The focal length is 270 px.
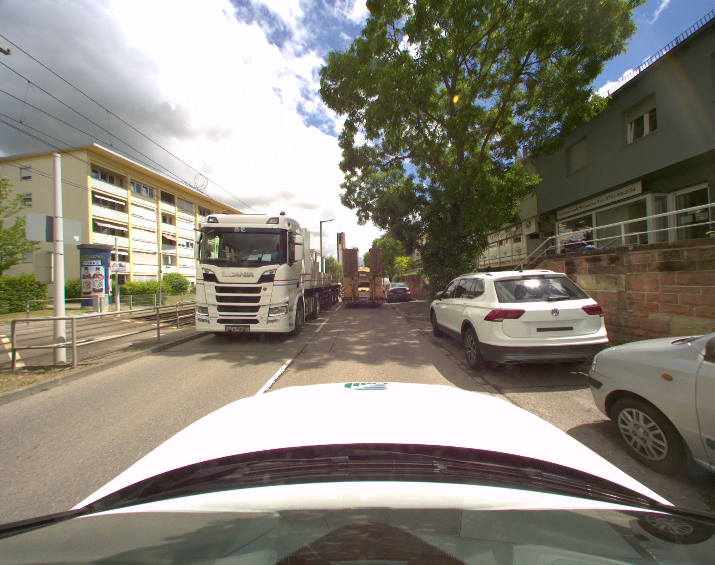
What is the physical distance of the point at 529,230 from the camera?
49.0ft

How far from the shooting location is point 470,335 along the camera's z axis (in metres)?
4.72

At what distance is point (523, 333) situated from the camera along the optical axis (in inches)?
152

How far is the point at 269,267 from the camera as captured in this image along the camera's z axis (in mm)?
6956

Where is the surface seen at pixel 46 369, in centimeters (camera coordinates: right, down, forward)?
(-574, 158, 485)

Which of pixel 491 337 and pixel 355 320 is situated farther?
pixel 355 320

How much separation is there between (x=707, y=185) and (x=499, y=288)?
30.1 ft

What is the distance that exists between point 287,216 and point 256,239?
6.23 ft

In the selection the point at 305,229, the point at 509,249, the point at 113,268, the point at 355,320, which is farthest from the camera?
the point at 509,249

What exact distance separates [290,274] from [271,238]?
2.44 meters

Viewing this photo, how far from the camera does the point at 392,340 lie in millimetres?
6979

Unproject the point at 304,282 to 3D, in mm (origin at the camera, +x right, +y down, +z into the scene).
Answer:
(-1893, 64, 8680)

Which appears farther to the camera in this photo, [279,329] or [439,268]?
[439,268]

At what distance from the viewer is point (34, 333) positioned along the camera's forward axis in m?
9.58

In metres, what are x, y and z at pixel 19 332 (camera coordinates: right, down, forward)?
(-12.74, 1.88, 9.95)

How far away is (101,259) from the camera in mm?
17024

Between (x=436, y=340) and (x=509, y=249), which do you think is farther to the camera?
(x=509, y=249)

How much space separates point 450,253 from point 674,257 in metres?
9.16

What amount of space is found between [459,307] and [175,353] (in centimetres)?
615

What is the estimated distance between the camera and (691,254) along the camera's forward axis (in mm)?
3679

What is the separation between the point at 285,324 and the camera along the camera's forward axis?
23.1ft

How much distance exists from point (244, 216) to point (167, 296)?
19253 mm

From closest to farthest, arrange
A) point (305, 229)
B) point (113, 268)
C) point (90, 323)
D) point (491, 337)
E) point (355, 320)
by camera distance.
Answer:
1. point (491, 337)
2. point (305, 229)
3. point (355, 320)
4. point (90, 323)
5. point (113, 268)
